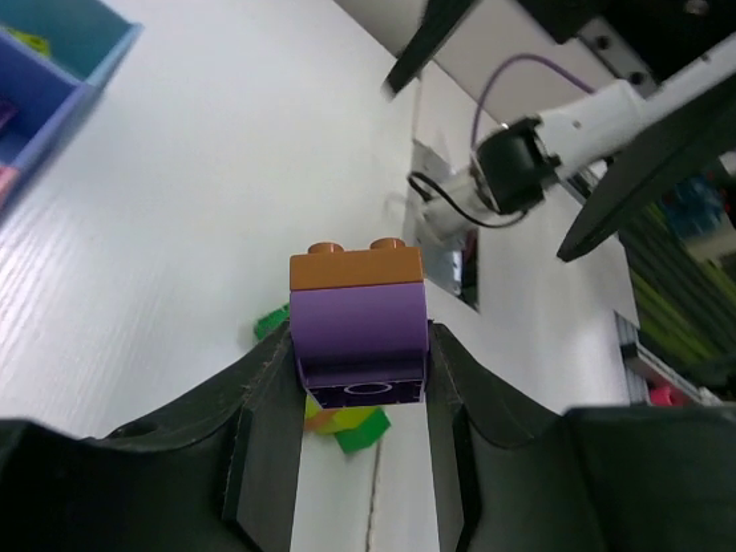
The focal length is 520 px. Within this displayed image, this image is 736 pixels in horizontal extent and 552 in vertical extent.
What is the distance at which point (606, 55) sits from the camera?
0.200 m

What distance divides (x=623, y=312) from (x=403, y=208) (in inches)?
22.49

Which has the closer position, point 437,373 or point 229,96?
point 437,373

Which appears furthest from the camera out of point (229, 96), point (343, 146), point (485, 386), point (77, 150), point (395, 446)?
point (343, 146)

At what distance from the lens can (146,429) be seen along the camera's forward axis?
76mm

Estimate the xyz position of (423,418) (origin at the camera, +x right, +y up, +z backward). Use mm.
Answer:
(52, -135, -492)

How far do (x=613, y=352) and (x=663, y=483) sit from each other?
0.912 metres

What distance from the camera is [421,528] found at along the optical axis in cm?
44.0

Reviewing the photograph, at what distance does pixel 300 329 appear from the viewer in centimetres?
12.1

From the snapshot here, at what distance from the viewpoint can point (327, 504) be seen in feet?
1.299

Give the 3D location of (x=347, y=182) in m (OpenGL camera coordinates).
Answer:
(-0.022, 0.100, -0.557)

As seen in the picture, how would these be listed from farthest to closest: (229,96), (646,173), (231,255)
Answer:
1. (229,96)
2. (231,255)
3. (646,173)

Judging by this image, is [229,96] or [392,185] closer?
[229,96]

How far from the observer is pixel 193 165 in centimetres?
43.1

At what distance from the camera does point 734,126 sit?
0.151 metres

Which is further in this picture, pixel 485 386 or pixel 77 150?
pixel 77 150

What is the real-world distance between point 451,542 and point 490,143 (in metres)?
0.486

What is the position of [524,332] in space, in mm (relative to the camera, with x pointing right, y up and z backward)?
(205, -74, -677)

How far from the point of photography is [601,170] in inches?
44.15

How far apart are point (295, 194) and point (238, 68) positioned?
0.457ft

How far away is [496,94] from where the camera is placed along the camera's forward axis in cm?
82.6

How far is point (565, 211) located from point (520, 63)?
0.967 ft

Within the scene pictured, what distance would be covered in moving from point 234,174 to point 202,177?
0.032 metres
